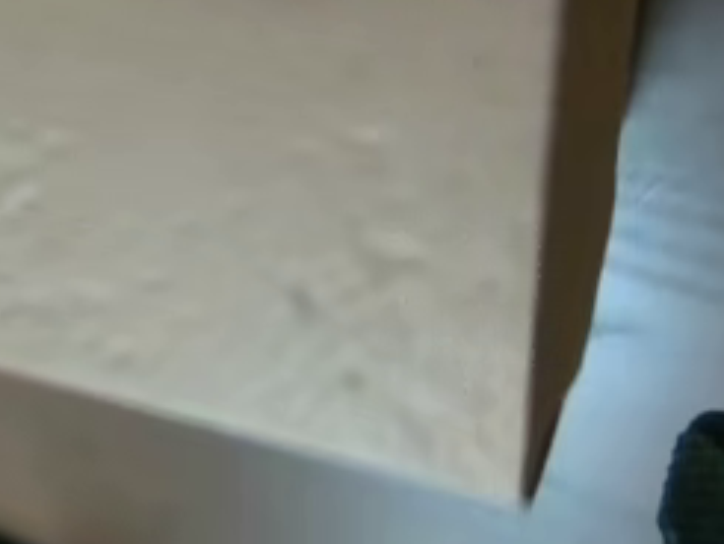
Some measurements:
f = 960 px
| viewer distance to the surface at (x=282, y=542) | 36.3cm |
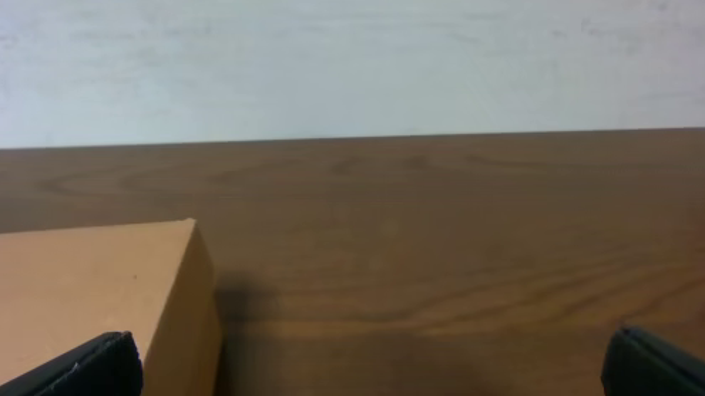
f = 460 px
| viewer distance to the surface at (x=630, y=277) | 37.0cm |
